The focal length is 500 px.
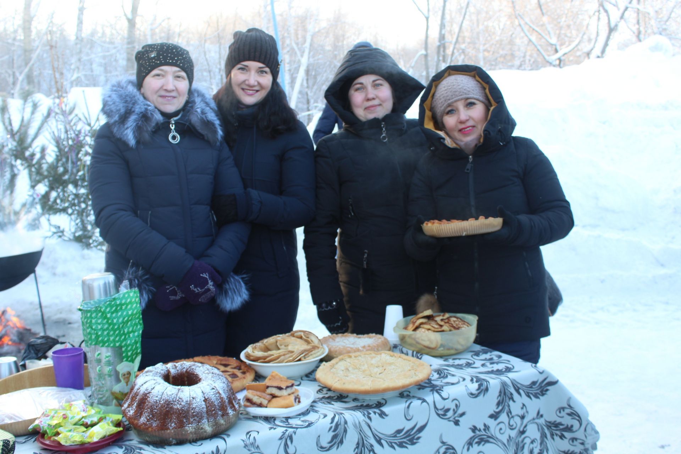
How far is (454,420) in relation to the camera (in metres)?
1.47

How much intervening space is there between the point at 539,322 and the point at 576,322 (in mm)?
4318

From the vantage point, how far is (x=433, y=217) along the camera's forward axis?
228 cm

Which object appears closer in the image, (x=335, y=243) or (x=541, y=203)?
(x=541, y=203)

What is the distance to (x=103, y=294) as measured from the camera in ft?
4.44

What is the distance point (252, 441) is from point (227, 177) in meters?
1.39

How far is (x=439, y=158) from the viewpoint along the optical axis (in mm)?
2326

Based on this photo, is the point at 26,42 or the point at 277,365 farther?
the point at 26,42

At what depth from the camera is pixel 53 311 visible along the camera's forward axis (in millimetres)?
6207

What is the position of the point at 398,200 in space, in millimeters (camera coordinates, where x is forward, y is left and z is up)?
(2514, -290, 134)

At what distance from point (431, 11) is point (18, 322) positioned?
13.1 meters

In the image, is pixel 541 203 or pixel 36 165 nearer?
pixel 541 203

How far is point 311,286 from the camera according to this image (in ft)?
8.07

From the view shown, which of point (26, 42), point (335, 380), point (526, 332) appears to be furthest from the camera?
point (26, 42)

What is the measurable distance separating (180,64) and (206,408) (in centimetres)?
167

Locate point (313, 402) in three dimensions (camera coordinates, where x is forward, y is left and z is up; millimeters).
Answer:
(1426, 78, -497)

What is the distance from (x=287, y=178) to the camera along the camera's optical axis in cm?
252

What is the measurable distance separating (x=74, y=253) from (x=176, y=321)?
6.18m

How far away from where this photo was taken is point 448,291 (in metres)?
2.27

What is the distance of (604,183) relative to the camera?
867 centimetres

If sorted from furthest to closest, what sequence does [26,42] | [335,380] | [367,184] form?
[26,42]
[367,184]
[335,380]

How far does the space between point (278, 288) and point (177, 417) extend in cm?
137

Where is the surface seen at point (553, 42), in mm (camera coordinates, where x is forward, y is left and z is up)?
(17797, -7557, 6527)
